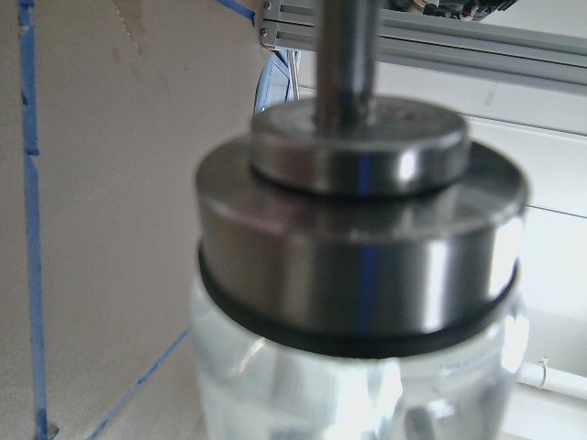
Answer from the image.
From the viewpoint of this photo, pixel column 171, row 332 is 513 mm away.
Of pixel column 420, row 60 and pixel column 142, row 275, the lower depth value goes to pixel column 142, row 275.
From the viewpoint of this photo, pixel column 96, row 163 is 310 mm away.
From the viewpoint of this photo, pixel column 45, row 104 is 252 mm away.
Along the camera's viewing axis, pixel column 7, row 63 is 221 mm out.
From the viewpoint of this photo, pixel column 97, row 371 is 371 mm away.
Measured point to point, pixel column 420, row 60 and pixel column 142, row 275 are 411 mm apart.
A string stretched from pixel column 171, row 332 to pixel column 97, row 371 would measure 144 mm.
